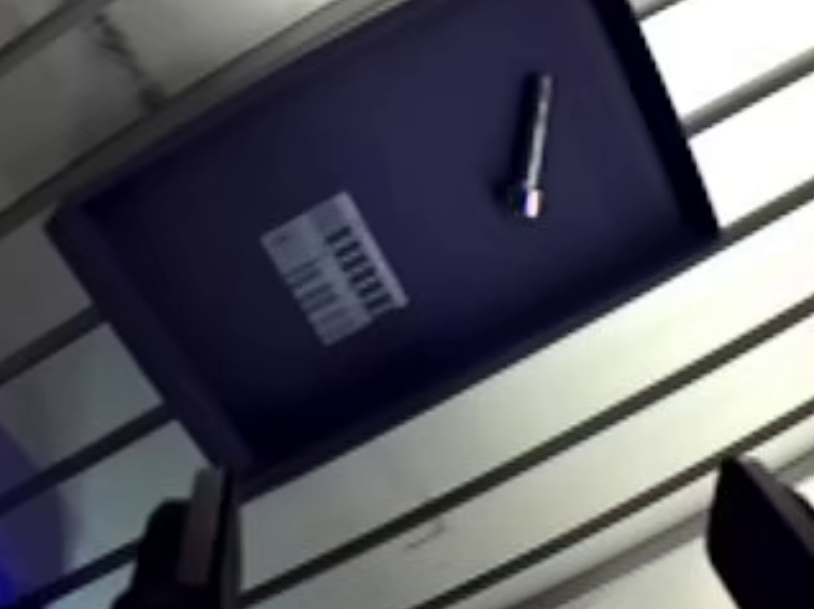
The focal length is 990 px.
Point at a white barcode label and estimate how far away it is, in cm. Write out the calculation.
Pixel: (331, 269)
Endpoints: (303, 214), (365, 326)
Size in the image = √((365 − 303)² + (326 − 214)²) = 128 px
True size ≈ 4.9 cm
Distance = focal length × true size ÷ size in the image = 990 × 4.9 ÷ 128 = 37.9 cm
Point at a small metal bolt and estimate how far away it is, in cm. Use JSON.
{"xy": [533, 144], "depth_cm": 33.3}
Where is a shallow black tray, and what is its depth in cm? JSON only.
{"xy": [456, 308], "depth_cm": 36.9}
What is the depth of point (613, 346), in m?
0.39
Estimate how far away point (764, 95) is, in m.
0.34
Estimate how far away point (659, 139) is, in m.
0.34
